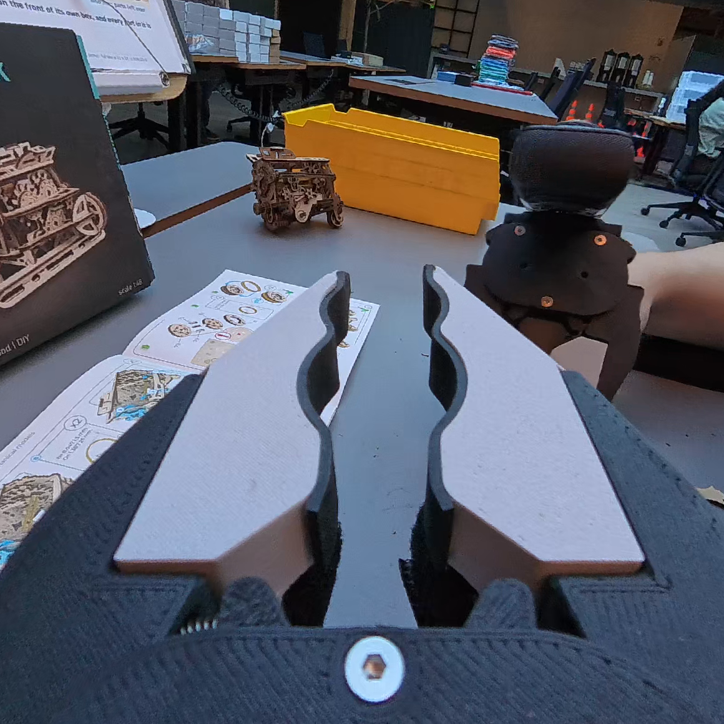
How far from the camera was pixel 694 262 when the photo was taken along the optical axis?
37.3cm

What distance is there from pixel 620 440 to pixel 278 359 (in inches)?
2.45

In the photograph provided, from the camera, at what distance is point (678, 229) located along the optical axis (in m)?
3.91

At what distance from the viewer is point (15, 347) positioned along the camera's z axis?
29.7 cm

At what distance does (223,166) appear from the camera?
75.4cm

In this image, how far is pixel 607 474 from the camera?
0.244 feet

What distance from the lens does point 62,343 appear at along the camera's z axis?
32.9 cm

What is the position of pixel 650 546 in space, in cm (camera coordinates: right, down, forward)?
(3.8, 2.3, 6.5)

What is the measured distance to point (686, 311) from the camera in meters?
0.38

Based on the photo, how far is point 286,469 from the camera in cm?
7.9

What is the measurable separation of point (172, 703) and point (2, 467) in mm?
242

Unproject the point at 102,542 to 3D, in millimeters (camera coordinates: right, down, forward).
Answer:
(-34, 23, 71)

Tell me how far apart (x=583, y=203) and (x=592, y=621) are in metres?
0.18

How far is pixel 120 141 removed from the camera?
145.03 inches

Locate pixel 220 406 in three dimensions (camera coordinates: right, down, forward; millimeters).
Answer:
(-24, 7, 90)
